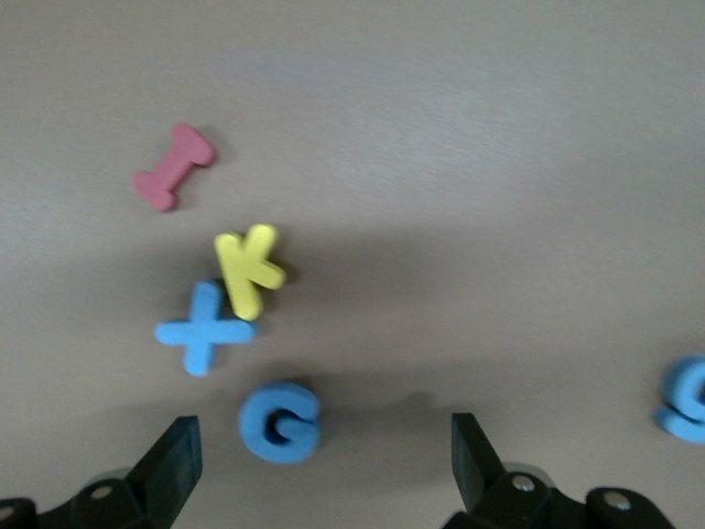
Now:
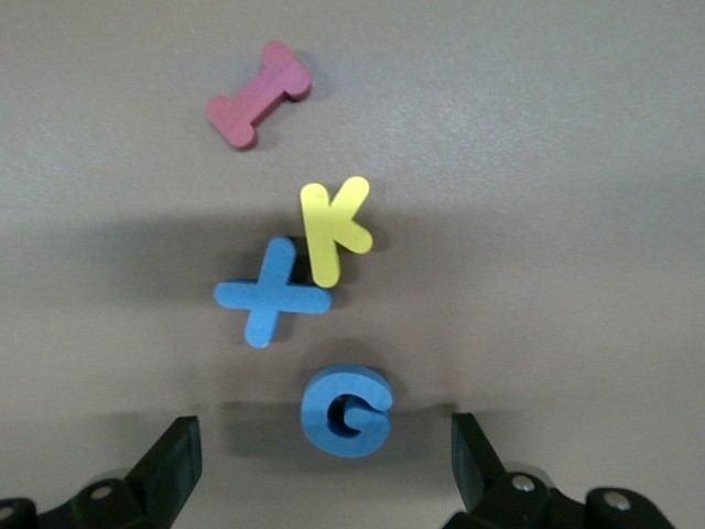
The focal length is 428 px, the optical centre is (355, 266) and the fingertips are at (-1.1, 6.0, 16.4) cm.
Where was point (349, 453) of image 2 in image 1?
[287, 459]
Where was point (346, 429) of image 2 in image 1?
[281, 438]
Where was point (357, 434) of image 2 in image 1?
[290, 443]
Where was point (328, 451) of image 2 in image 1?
[267, 458]
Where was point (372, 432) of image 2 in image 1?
[304, 440]
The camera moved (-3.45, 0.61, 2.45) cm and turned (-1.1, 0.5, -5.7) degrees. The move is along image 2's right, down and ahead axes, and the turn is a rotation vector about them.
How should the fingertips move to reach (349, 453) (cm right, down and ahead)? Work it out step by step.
Same point in image 1: (287, 459)
Lens distortion: small
With the camera's turn undone = (287, 459) rotated by (1.1, -0.5, 5.7) degrees = (265, 442)
Shift in x = 265 - 349 = -84 px
Pixels from centre = 265 - 355 = -90 px
Depth = (focal length × move right - pixels from centre × move ahead) / shift = (428 × (-3.45) - (-90) × 2.45) / (-84) = (-1476.6 - (-220.5)) / (-84) = -1256.1 / (-84) = 15.0 cm
Right of the camera = (x - centre x) × depth / focal length = (349 - 355) × 15.0 / 428 = -0.2 cm
Down from the camera = (y - centre y) × depth / focal length = (453 - 266) × 15.0 / 428 = 6.6 cm
From the fingertips = (right, down, depth) - fingertips = (-0.2, 6.6, 15.0) - (-1.1, 6.0, 16.4) = (0.9, 0.6, -1.4) cm
Between the fingers? yes
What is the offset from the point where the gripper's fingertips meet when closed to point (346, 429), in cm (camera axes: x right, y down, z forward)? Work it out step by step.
Same point in image 1: (281, 438)
Lens distortion: small
With the camera's turn undone = (281, 438) rotated by (1.1, -0.5, 5.7) degrees = (261, 421)
Shift in x = 261 - 346 = -85 px
Pixels from centre = 261 - 355 = -94 px
Depth = (focal length × move right - pixels from centre × move ahead) / shift = (428 × (-3.45) - (-94) × 2.45) / (-85) = (-1476.6 - (-230.3)) / (-85) = -1246.3 / (-85) = 14.7 cm
Right of the camera = (x - centre x) × depth / focal length = (346 - 355) × 14.7 / 428 = -0.3 cm
Down from the camera = (y - centre y) × depth / focal length = (429 - 266) × 14.7 / 428 = 5.6 cm
From the fingertips = (right, down, depth) - fingertips = (-0.3, 5.6, 14.7) - (-1.1, 6.0, 16.4) = (0.8, -0.4, -1.7) cm
Between the fingers? yes
